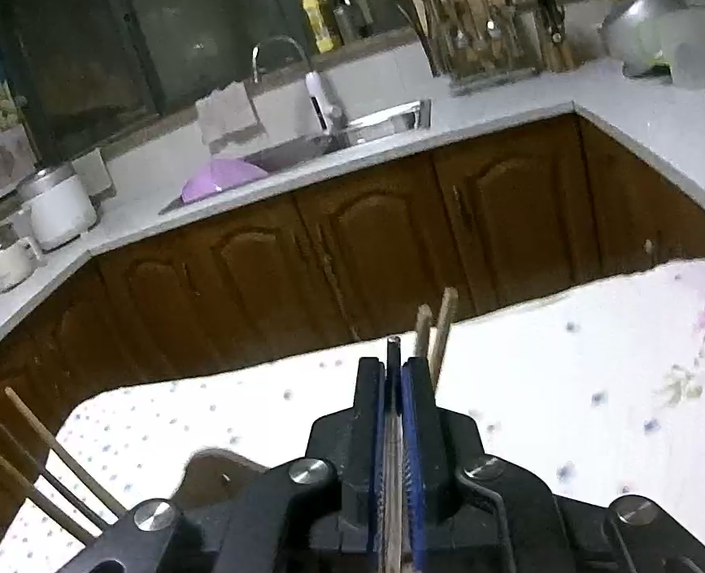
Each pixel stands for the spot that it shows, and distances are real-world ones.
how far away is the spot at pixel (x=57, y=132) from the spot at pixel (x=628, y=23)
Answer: 7.6 ft
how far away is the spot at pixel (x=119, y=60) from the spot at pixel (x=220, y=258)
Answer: 3.9 ft
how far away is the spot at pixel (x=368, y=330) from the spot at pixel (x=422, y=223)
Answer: 1.1 ft
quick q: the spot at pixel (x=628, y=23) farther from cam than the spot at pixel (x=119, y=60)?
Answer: No
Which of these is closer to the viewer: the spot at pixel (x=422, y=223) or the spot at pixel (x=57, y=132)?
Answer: The spot at pixel (x=422, y=223)
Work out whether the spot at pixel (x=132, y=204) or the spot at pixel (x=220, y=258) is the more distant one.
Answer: The spot at pixel (x=132, y=204)
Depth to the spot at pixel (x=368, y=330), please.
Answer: 4.6 ft
